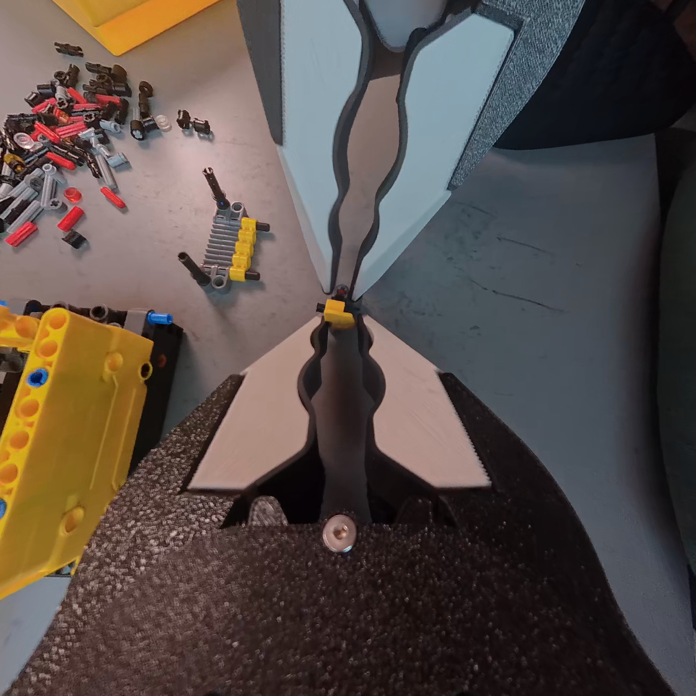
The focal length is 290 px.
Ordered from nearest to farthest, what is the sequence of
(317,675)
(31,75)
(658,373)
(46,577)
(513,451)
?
(317,675), (513,451), (46,577), (658,373), (31,75)

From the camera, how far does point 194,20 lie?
21.5 centimetres

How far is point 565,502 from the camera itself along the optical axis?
0.061m

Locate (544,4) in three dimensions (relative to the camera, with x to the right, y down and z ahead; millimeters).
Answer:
(51, -89, 76)

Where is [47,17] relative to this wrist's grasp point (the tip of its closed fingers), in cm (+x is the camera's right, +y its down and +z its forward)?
(-21.3, -22.0, 5.5)

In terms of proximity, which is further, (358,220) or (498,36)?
(358,220)

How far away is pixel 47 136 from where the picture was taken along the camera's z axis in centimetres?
17.4

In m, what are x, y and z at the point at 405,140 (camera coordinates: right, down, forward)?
(0.019, -0.070, 0.098)

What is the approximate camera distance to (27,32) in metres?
0.203

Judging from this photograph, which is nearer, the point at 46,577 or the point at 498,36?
the point at 498,36

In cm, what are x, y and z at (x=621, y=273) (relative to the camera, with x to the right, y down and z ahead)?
(17.0, -4.6, 18.1)

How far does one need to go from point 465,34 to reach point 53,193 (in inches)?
8.88

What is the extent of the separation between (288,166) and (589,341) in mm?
184

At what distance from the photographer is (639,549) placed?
142 mm

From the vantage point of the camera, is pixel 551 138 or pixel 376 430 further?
pixel 551 138

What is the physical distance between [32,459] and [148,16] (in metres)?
0.281

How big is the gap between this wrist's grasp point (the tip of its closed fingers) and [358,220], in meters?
0.071

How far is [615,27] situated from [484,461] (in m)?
0.329

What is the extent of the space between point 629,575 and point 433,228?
20.5 centimetres

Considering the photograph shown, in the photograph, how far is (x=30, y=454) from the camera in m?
0.075

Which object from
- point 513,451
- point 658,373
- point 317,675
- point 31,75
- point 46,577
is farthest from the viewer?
point 31,75

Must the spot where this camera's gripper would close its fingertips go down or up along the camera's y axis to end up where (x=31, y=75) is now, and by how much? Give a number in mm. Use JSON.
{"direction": "up", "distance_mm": 166}

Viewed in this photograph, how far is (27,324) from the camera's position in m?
0.094

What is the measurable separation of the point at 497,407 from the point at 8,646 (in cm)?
24.0

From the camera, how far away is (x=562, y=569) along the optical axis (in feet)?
0.168

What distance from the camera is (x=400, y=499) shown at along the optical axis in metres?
0.072

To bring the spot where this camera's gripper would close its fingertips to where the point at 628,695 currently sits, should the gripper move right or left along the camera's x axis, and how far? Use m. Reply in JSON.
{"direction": "right", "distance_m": 0.035}
